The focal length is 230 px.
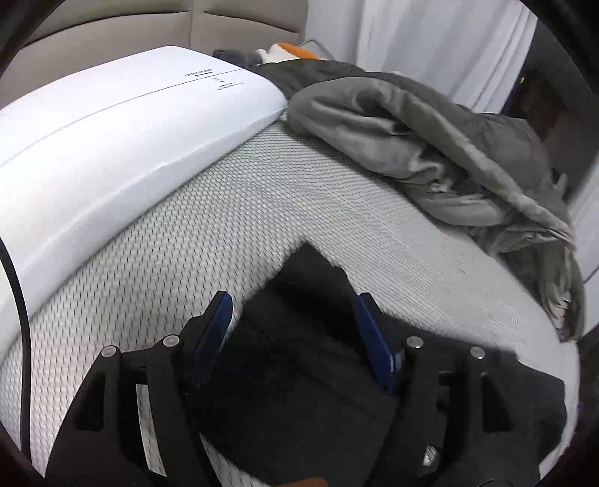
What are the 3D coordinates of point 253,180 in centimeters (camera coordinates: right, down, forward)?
(-7.0, -10.1, 38.3)

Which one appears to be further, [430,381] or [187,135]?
[187,135]

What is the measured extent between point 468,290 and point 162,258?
0.550 metres

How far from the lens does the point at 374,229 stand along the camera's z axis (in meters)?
0.398

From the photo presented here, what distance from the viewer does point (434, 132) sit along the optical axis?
1.126ft

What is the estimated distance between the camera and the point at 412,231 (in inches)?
17.02

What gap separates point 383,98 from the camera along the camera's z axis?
35.9 centimetres

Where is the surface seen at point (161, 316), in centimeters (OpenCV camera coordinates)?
(-13.6, 8.0, 20.0)

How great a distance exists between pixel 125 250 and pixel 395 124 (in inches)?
19.69

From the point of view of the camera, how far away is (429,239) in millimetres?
436

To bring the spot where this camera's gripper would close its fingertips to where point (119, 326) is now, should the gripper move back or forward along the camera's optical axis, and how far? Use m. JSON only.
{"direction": "forward", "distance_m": 0.042}

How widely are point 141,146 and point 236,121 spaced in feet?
0.646

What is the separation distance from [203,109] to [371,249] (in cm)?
35.7

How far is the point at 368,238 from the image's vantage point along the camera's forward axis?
0.377 metres

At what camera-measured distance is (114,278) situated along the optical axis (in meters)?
0.200

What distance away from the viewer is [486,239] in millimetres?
468

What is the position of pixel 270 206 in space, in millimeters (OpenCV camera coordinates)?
(-37, -51, 355)

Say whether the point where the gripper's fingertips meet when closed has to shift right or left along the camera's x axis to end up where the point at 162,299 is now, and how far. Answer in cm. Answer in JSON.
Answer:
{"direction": "left", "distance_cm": 14.0}

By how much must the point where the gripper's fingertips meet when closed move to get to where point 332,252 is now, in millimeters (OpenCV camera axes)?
(56, -15, 202)

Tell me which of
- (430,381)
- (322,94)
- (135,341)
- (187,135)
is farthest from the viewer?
(322,94)

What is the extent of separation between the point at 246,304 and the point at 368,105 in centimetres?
42.2

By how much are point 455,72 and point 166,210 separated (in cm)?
163.2

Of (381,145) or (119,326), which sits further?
(381,145)

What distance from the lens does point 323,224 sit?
36.6 cm

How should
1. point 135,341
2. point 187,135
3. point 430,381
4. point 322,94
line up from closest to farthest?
point 430,381
point 135,341
point 187,135
point 322,94

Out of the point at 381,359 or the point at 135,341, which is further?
the point at 135,341

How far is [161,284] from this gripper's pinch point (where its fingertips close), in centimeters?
17.2
